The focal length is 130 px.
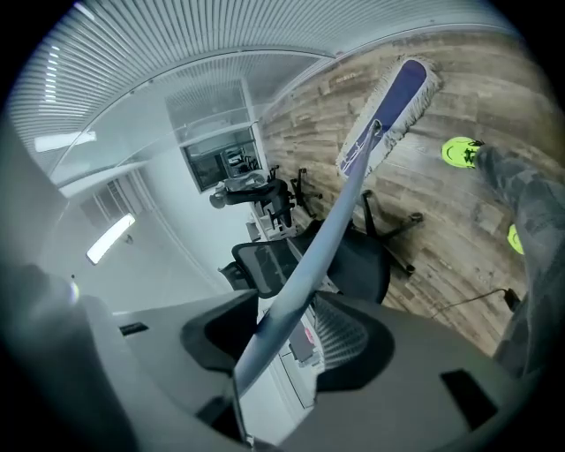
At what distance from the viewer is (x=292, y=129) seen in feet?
4.982

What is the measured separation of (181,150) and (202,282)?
152.08 inches

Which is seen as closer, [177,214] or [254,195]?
[254,195]

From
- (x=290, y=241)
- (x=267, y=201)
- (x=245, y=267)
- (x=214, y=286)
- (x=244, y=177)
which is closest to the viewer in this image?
(x=290, y=241)

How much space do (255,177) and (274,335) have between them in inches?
107.77

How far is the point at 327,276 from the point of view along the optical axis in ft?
3.489

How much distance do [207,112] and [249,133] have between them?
87.26 inches

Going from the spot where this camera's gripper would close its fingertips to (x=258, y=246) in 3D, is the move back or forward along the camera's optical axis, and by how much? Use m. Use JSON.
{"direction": "forward", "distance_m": 0.744}

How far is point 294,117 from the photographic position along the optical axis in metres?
1.365

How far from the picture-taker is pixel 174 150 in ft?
7.379

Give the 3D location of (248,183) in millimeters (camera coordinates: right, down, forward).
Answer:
(-717, -864, 2444)

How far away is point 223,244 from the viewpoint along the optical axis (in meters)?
3.822

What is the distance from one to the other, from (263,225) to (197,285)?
3091mm

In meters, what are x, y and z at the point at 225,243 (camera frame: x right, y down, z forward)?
(-1.818, 0.453, 3.820)

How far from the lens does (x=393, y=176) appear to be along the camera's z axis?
2.248 ft

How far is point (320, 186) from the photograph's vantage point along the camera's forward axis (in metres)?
1.537

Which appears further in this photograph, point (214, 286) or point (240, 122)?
point (214, 286)

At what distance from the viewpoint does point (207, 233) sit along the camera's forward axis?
345.1cm

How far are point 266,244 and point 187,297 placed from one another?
3.877m

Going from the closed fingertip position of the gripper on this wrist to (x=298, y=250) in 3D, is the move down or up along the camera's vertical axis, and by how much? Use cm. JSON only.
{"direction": "down", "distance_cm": 3.9}

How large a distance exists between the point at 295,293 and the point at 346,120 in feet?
3.943

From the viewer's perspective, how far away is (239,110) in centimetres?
149.1

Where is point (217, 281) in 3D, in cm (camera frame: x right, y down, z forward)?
(-243.0, 188.8, 428.8)

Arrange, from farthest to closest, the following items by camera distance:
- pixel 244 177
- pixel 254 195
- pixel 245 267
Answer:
pixel 244 177, pixel 254 195, pixel 245 267

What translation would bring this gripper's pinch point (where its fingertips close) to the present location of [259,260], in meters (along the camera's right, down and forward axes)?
(-0.177, 0.171, 0.787)

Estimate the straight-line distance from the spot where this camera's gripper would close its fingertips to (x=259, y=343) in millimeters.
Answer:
43

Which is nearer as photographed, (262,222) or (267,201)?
(267,201)
